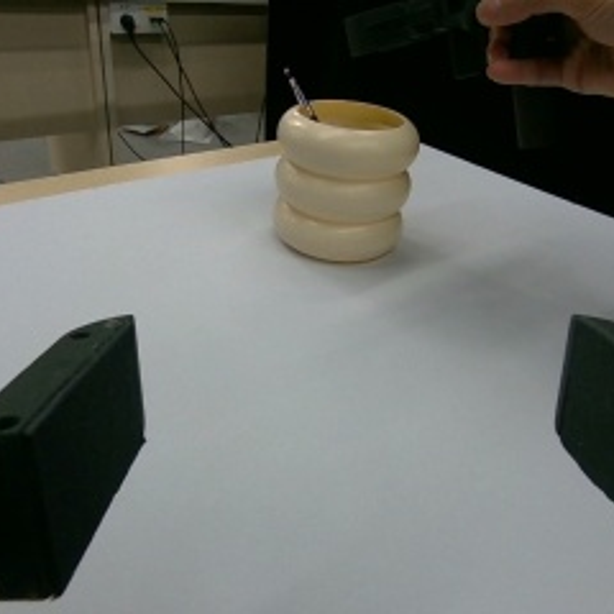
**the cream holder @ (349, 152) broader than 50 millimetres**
Yes

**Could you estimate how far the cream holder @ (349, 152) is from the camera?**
36.5 centimetres from the camera.

